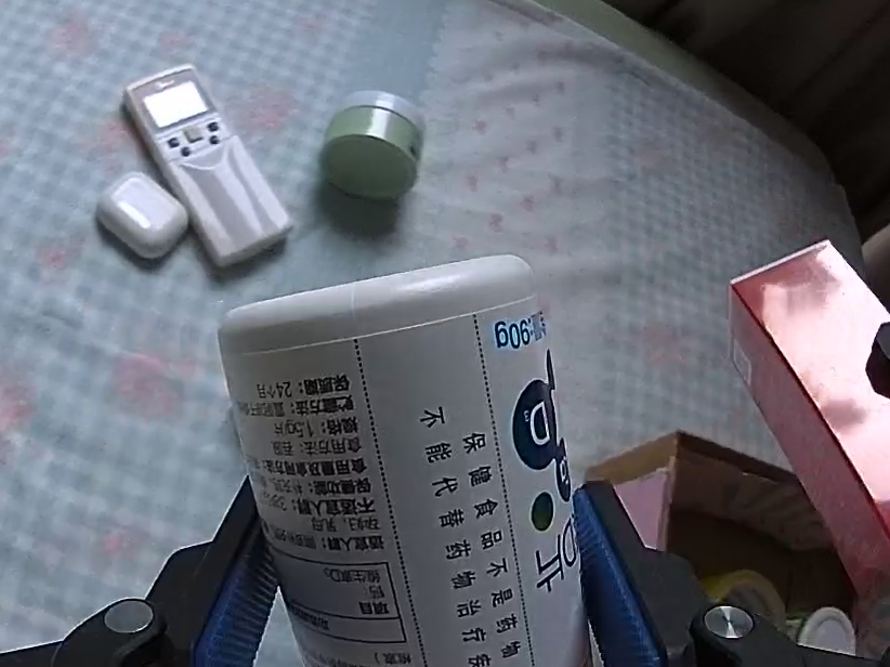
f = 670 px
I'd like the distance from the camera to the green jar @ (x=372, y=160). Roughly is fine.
43 cm.

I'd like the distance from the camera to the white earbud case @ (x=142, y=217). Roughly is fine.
38 cm.

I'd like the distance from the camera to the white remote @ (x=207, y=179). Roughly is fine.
41 cm.

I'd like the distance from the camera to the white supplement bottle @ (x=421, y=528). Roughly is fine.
8 cm.

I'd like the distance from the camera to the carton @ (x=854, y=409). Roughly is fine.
16 cm.

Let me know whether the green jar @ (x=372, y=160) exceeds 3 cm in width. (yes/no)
Yes.

